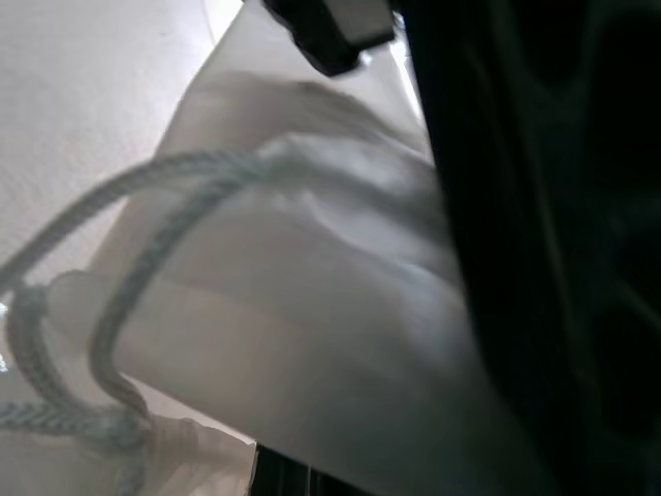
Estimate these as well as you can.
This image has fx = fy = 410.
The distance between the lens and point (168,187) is 8.1 centimeters.
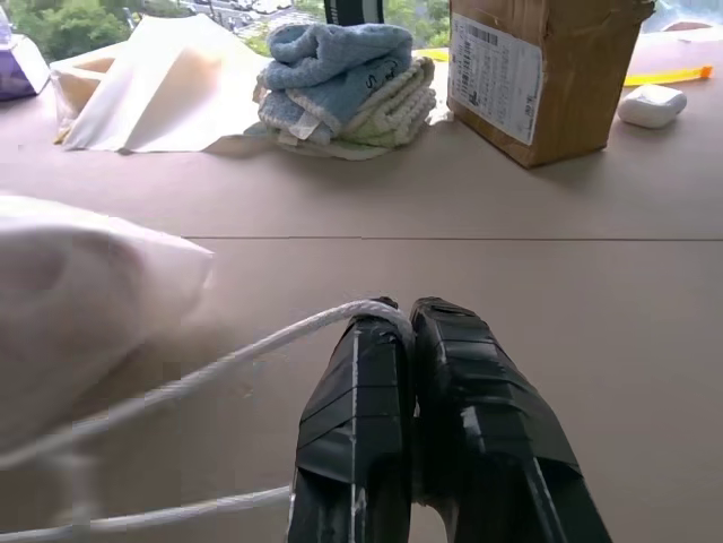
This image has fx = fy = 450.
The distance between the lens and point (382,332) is 7.7 centimeters.
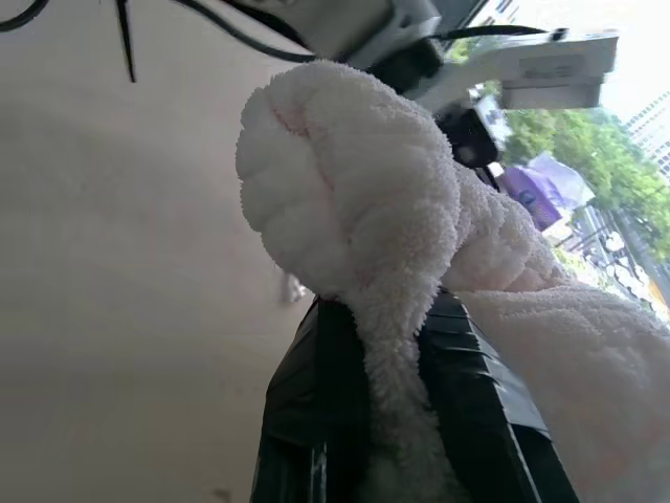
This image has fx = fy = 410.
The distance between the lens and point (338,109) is 8.7 centimeters.
